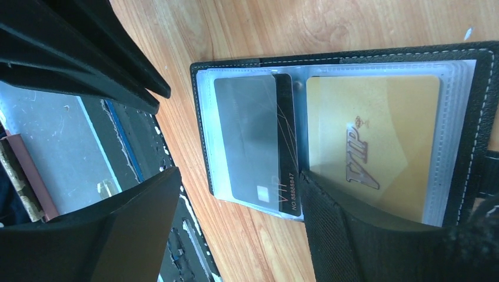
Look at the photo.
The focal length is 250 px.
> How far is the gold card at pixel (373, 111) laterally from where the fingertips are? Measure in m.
0.060 to the right
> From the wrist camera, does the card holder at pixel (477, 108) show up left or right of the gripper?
right
